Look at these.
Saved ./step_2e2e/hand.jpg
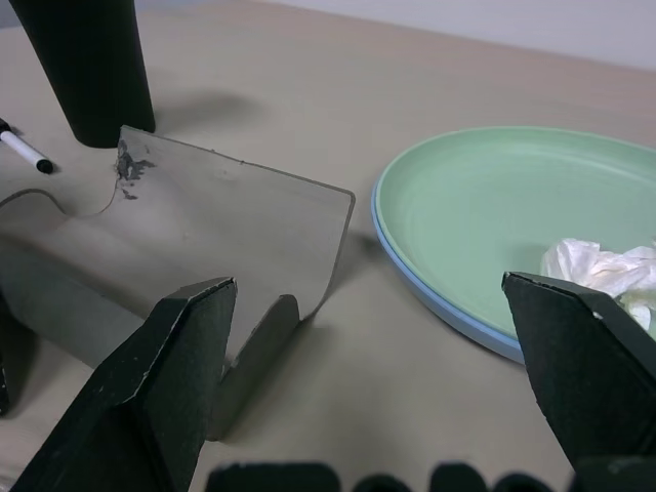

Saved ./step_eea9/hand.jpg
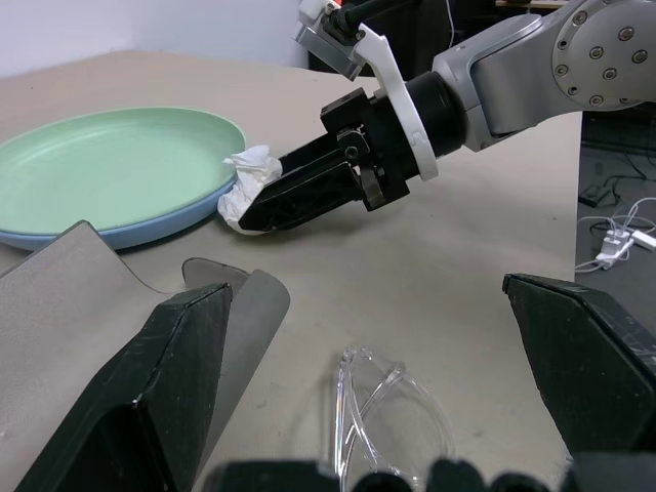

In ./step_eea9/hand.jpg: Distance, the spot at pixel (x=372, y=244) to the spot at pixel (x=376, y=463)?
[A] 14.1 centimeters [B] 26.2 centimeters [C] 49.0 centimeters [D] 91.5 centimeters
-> [A]
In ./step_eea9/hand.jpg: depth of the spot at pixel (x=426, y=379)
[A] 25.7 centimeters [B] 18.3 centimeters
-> [B]
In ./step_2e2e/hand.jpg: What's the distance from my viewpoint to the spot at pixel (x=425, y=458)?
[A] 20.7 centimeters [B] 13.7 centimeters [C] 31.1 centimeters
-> [B]
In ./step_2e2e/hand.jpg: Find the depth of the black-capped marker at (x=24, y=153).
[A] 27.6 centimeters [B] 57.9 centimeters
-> [A]
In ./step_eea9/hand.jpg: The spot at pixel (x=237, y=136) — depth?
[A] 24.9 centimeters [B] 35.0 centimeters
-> [B]
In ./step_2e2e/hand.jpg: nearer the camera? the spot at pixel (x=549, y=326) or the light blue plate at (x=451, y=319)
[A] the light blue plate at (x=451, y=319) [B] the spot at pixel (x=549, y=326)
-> [B]
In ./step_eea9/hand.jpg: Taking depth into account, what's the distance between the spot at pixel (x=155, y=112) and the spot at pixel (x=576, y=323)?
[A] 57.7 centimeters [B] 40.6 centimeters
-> [B]
